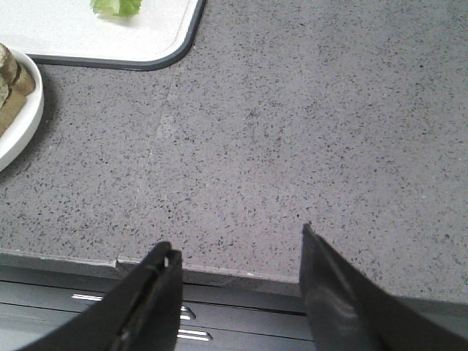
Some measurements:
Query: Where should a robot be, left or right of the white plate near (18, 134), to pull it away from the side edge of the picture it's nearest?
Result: Right
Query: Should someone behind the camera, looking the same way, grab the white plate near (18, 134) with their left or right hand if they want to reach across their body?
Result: Right
